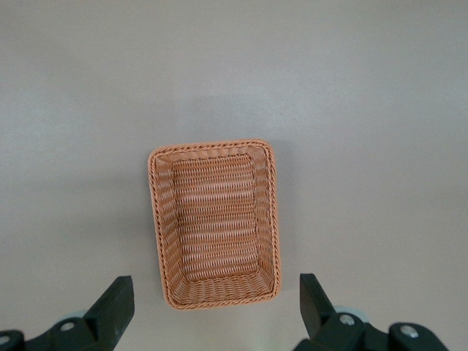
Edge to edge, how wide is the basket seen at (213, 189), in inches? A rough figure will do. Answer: The basket seen at (213, 189): about 9 in.
